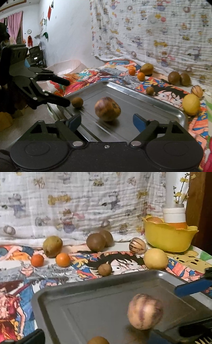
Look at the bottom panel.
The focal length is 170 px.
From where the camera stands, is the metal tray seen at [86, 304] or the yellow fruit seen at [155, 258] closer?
The metal tray.
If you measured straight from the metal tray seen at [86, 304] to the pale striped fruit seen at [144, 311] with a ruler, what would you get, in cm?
11.0 centimeters.
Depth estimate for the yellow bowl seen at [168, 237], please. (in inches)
21.1 inches.
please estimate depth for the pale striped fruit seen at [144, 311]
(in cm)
19.7 centimeters.
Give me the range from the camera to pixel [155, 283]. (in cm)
36.0 centimeters.
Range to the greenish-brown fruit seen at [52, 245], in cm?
43.3 centimeters.
